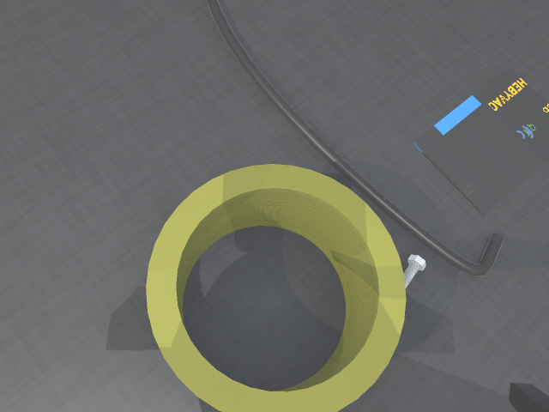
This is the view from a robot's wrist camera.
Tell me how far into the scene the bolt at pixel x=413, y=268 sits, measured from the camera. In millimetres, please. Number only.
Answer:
235
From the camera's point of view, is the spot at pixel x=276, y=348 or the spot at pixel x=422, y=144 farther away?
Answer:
spot at pixel x=422, y=144
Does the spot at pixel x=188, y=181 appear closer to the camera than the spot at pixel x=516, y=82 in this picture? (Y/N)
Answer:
Y.
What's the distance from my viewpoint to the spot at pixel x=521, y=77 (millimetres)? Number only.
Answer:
293
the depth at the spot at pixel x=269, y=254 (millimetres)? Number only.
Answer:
235
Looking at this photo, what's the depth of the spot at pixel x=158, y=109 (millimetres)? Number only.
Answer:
255
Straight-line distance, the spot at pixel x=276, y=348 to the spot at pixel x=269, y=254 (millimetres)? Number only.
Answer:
43
